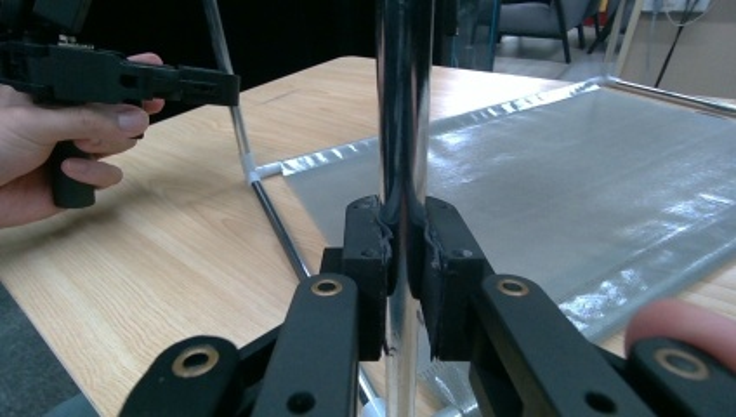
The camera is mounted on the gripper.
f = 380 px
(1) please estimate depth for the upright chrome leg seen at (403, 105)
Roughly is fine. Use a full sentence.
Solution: The scene depth at the upright chrome leg seen at (403, 105) is 0.07 m.
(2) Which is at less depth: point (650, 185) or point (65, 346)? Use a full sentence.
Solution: Between point (65, 346) and point (650, 185), the nearer to the camera turns out to be point (65, 346).
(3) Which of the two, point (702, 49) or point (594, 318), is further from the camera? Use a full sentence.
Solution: Between point (702, 49) and point (594, 318), the one lying at greater depth is point (702, 49).
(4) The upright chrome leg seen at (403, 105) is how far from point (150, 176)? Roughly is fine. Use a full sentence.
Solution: The straight-line distance between point (150, 176) and the upright chrome leg seen at (403, 105) is 0.37 m.
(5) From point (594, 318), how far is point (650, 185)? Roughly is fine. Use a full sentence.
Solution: The distance of point (594, 318) from point (650, 185) is about 0.16 m.
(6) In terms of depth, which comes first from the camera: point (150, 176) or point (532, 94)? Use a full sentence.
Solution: In the comparison between point (150, 176) and point (532, 94), the closer to the camera is point (150, 176).
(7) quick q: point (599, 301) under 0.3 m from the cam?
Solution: Yes.
